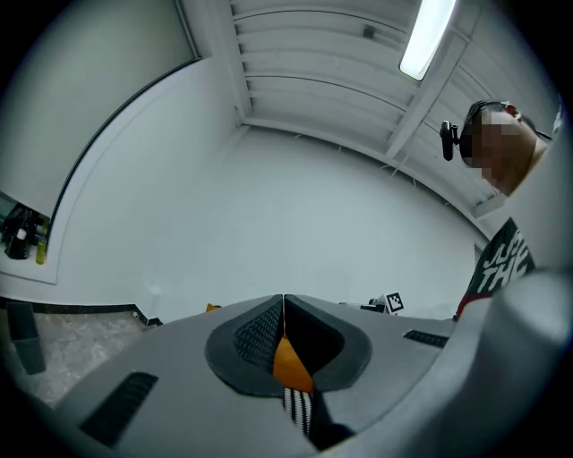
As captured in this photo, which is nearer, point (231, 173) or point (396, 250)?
point (396, 250)

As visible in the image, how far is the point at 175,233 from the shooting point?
1.09m

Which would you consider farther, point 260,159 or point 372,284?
point 260,159

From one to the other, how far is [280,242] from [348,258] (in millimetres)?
586

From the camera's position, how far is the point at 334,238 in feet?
3.65

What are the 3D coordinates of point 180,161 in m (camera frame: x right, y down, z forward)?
(-0.936, -0.597, 0.947)

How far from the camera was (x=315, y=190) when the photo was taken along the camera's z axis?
1.24 metres

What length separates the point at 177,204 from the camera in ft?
3.60

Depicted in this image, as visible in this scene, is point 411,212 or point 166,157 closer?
point 166,157

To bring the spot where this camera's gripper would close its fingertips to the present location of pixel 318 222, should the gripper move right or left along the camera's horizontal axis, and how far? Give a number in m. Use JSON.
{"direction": "right", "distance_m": 0.272}

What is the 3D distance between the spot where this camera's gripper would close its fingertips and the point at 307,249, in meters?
1.00

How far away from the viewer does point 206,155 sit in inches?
47.56

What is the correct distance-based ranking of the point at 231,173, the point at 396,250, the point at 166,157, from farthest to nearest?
the point at 231,173 > the point at 396,250 > the point at 166,157

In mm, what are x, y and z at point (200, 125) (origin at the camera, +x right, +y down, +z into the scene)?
(-804, -966, 957)

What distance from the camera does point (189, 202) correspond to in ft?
3.91

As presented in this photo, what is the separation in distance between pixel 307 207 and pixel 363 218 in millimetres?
529

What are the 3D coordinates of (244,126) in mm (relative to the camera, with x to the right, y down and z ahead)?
(-532, -1324, 1468)

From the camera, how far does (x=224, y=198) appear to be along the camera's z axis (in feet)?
4.01

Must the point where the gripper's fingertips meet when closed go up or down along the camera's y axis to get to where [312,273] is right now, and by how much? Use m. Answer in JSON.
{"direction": "down", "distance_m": 0.303}

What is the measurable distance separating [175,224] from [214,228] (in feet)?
1.42

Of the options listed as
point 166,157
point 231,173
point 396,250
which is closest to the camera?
point 166,157

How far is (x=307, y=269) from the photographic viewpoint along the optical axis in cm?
104.3

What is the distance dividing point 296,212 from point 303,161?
59.2 centimetres

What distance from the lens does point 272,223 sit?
45.60 inches

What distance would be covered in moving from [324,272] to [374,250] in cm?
50.2

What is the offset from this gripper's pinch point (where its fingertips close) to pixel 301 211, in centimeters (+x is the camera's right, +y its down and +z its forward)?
(12.7, -20.5, 107.6)

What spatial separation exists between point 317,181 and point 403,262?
1147 millimetres
